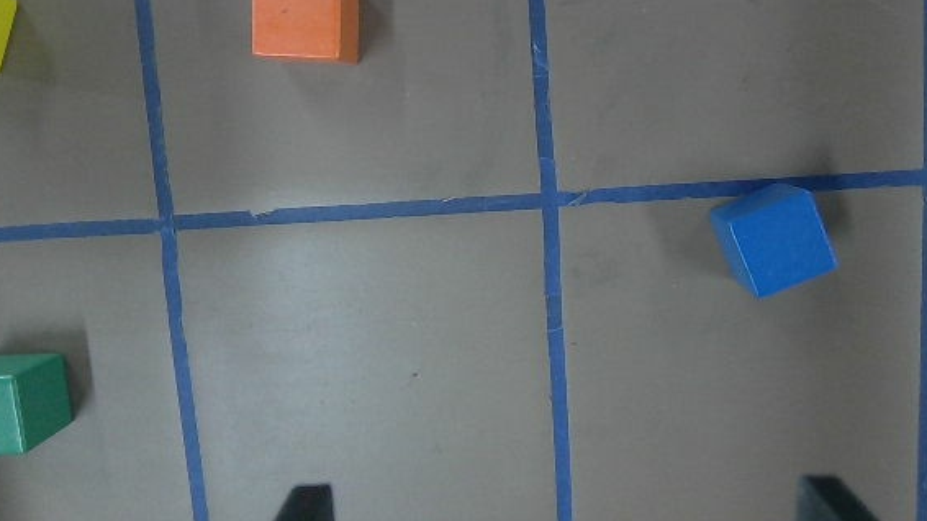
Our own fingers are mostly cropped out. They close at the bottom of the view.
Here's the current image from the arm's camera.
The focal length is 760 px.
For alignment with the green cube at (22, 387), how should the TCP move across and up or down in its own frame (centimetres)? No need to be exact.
Aligning the claw with the green cube at (22, 387) in the end effector's frame takes 30 centimetres to the left and 7 centimetres down.
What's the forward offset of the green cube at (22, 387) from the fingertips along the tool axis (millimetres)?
To be level with the green cube at (22, 387), the gripper must still advance 290 millimetres.
